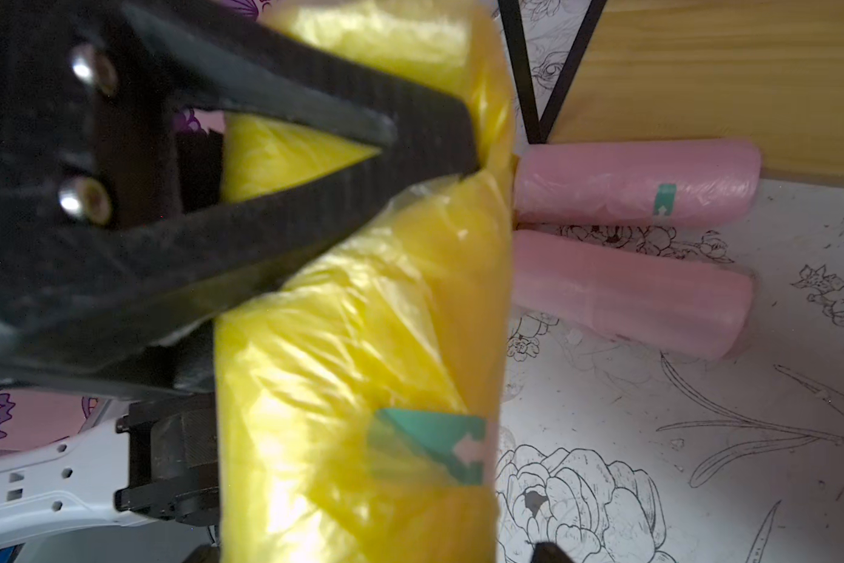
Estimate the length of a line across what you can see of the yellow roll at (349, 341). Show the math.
True span: about 5.5 cm
Edges: (215, 338), (506, 346)
Span in pixels = sqrt((506 - 215)^2 + (346 - 338)^2) = 291 px
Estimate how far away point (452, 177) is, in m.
0.076
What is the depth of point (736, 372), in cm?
25.3
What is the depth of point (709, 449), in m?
0.249
